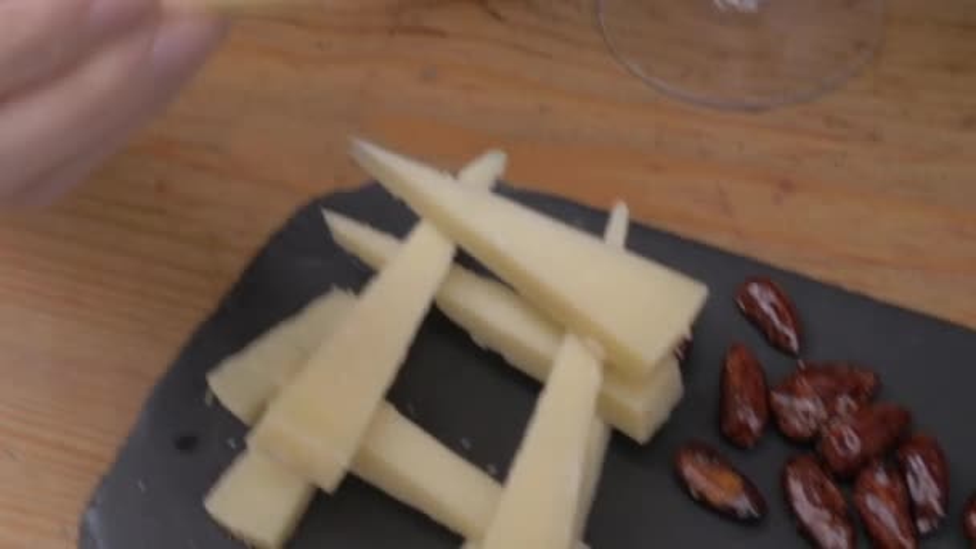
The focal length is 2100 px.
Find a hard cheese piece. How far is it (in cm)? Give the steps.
Position in the image: (554, 264)
Edges: (352, 151), (683, 334)
Size in pixels = sqrt((683 - 352)**2 + (334 - 151)**2) = 378 px
Real size ~ 8.0 cm
Distance from the camera = focal length * real size / size in pixels = 2100 * 8.0 / 378 = 44.4 cm
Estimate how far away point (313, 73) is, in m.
0.52
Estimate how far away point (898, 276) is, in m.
0.48
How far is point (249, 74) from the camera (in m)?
0.52
